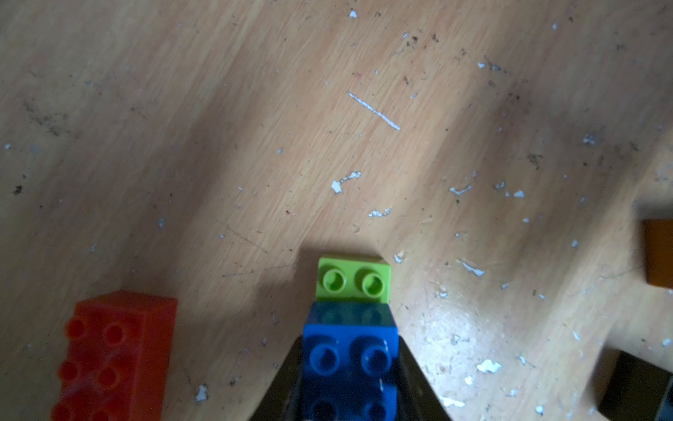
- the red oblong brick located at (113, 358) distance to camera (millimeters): 96
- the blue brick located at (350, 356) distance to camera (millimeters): 75
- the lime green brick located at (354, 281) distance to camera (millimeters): 96
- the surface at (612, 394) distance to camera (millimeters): 116
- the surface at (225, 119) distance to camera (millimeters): 119
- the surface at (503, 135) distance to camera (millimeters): 121
